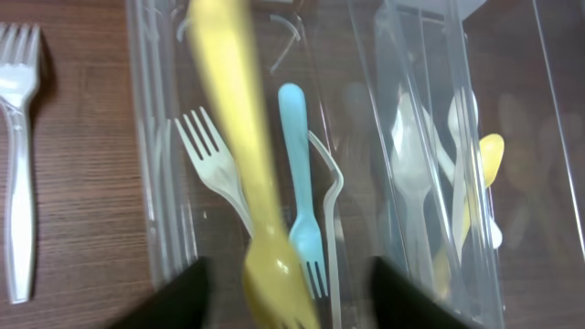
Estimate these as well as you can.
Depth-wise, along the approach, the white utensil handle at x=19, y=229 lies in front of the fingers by 69 millimetres.
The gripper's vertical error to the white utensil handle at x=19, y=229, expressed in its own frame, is 40 millimetres down.
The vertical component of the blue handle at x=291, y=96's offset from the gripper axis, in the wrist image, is 19 millimetres up.
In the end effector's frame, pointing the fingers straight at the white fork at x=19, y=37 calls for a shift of 182 millimetres left and 63 millimetres up.
